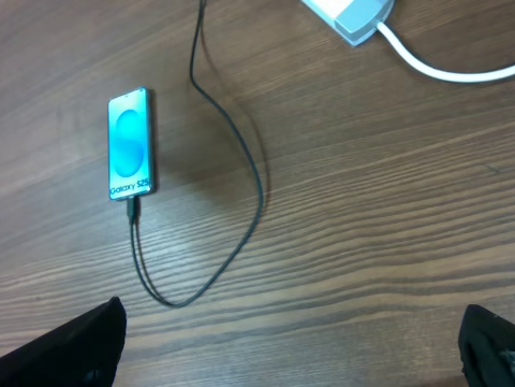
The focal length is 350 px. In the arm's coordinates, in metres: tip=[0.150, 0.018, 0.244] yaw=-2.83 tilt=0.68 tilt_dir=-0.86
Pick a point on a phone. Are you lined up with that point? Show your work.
Phone: at (130, 130)
Where the gripper would land if lowered vertically: (373, 276)
Offset right in the image ≈ -0.307 m
Offset up in the image ≈ 0.179 m
Image right, in the arm's axes = (cos(yaw), sin(yaw)) = (cos(-2.83), sin(-2.83)) = (-0.952, -0.307)
Image up, in the arm's axes = (-sin(yaw), cos(yaw)) = (0.307, -0.952)
Move = offset right * image right + offset up * image up = -0.307 * (-0.952, -0.307) + 0.179 * (0.307, -0.952) = (0.347, -0.076) m
Goal = tip + move = (0.150, 0.018) + (0.347, -0.076) = (0.497, -0.058) m
Distance to move = sqrt(0.347^2 + (-0.076)^2) = 0.355 m
Lined up (within 0.02 m)? 0.355 >= 0.02, so no
